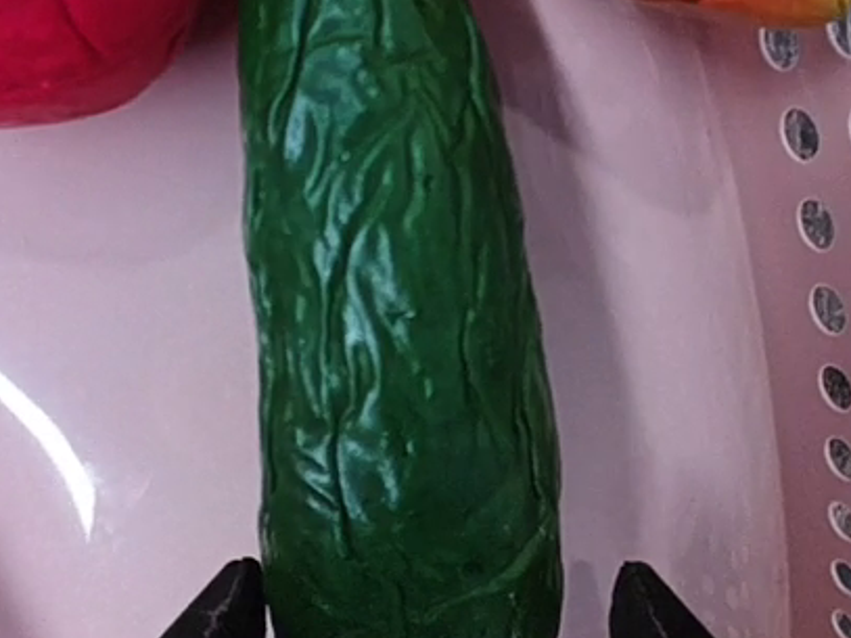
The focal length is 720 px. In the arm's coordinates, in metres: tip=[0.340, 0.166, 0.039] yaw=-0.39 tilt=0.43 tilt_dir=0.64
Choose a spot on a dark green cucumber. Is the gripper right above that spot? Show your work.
Dark green cucumber: at (410, 559)
Where the gripper would land: (439, 599)
Offset right in the image ~ -0.007 m
Offset up in the image ~ 0.017 m
Image right, in the arm's axes = (cos(yaw), sin(yaw)) = (cos(-0.39), sin(-0.39)) = (0.925, -0.380)
Image up, in the arm's axes = (-sin(yaw), cos(yaw)) = (0.380, 0.925)
Move = offset right * image right + offset up * image up = -0.007 * (0.925, -0.380) + 0.017 * (0.380, 0.925) = (0.000, 0.018) m
Goal = tip + move = (0.340, 0.166) + (0.000, 0.018) = (0.340, 0.184) m
Length of the move = sqrt(0.000**2 + 0.018**2) = 0.018 m
Lined up (within 0.02 m)? 0.018 < 0.02, so yes
